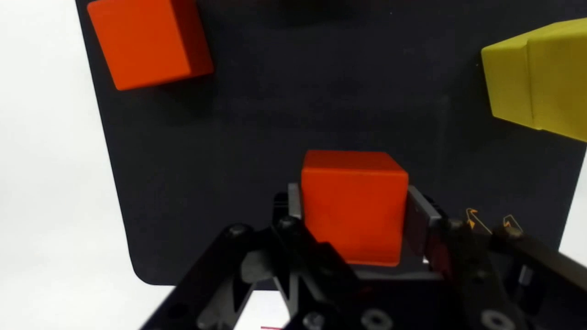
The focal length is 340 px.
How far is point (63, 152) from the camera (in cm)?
28.9
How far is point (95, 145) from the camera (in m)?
0.285
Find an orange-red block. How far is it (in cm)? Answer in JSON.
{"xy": [149, 32], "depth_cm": 19.1}
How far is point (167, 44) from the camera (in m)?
0.193
